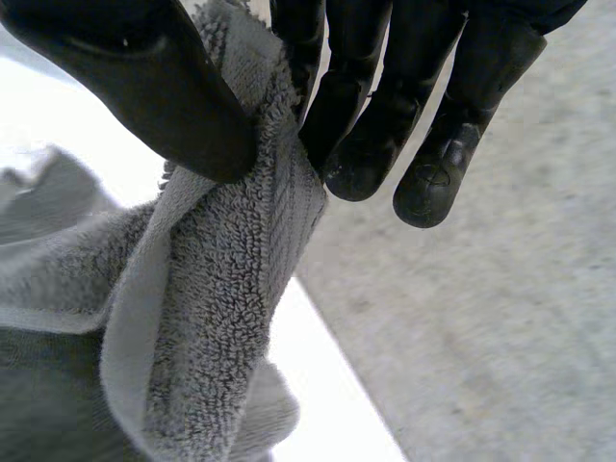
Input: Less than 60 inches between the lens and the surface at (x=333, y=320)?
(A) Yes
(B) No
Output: A
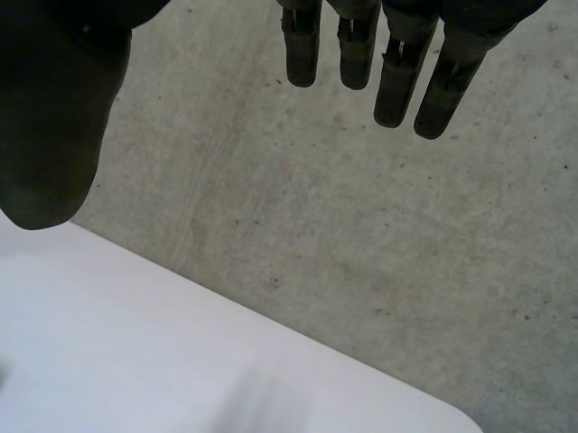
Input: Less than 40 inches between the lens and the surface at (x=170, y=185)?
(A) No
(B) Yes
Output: B
